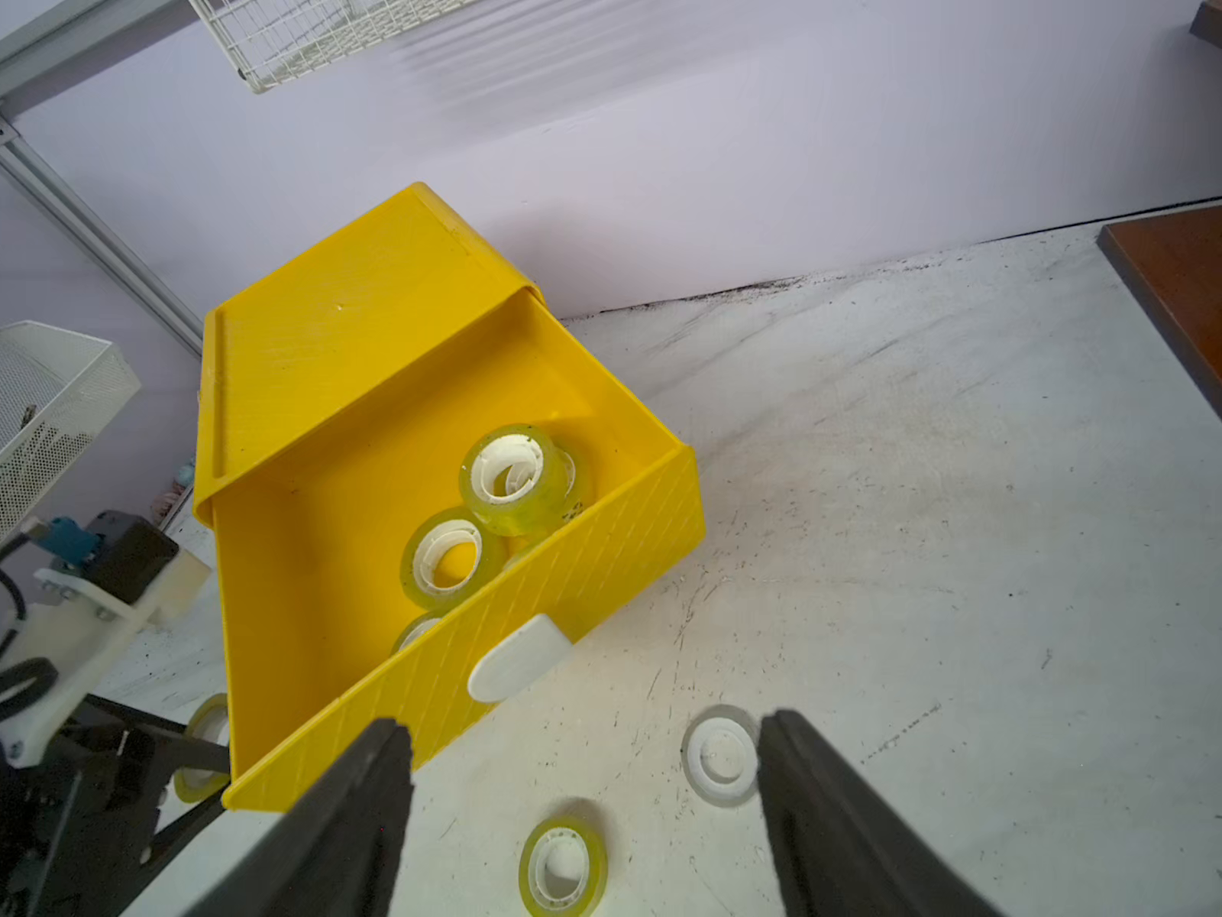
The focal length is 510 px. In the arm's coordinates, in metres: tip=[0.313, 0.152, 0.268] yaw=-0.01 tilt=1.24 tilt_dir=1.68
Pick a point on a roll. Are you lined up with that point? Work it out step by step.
Roll: at (565, 857)
Going straight down, the gripper lands at: (737, 888)
Gap right in the picture ≈ -0.094 m
Gap up in the picture ≈ 0.014 m
Picture right, in the arm's axes = (cos(yaw), sin(yaw)) = (cos(-0.01), sin(-0.01)) = (1.000, -0.010)
Picture up, in the arm's axes = (-sin(yaw), cos(yaw)) = (0.010, 1.000)
Move = gap right × picture right + gap up × picture up = -0.094 × (1.000, -0.010) + 0.014 × (0.010, 1.000) = (-0.094, 0.015) m
Goal = tip + move = (0.313, 0.152) + (-0.094, 0.015) = (0.219, 0.167) m
Distance to move = √((-0.094)² + 0.015²) = 0.095 m
Lined up (within 0.02 m)? 0.095 ≥ 0.02, so no
